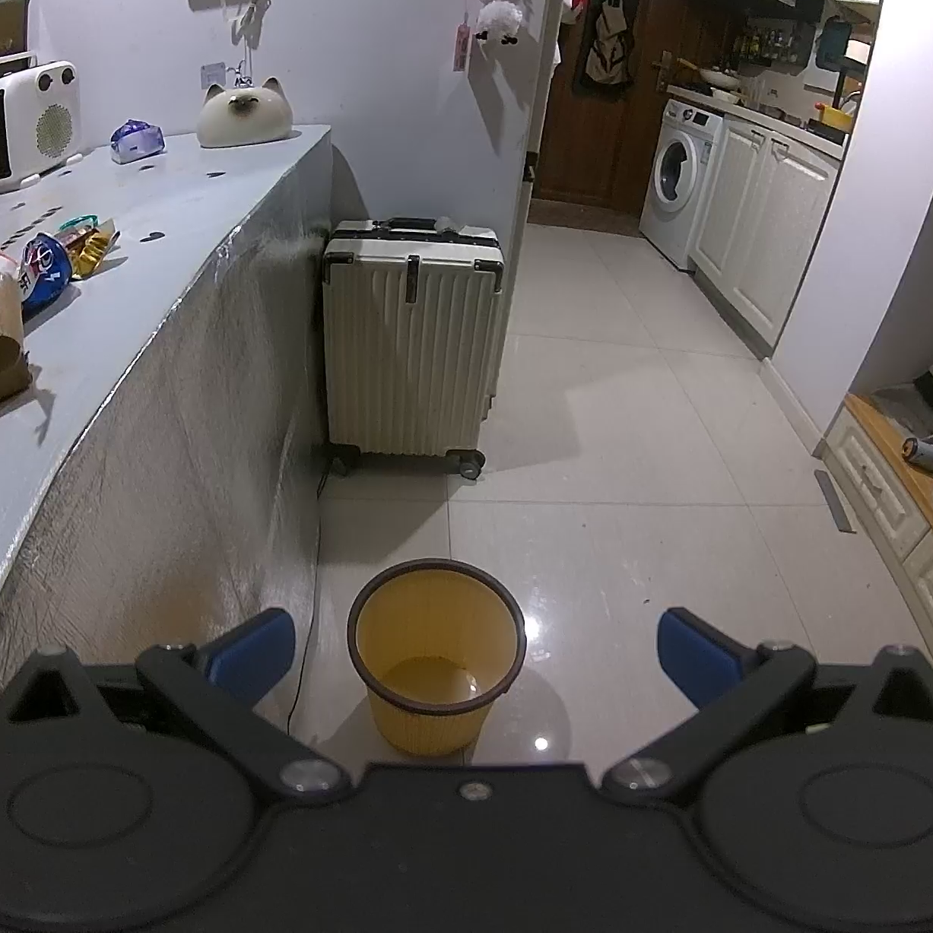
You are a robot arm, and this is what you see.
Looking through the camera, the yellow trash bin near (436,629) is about 90.5 centimeters away.
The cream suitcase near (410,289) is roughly 33.9 centimeters across.
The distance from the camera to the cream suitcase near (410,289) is 101.4 centimeters.
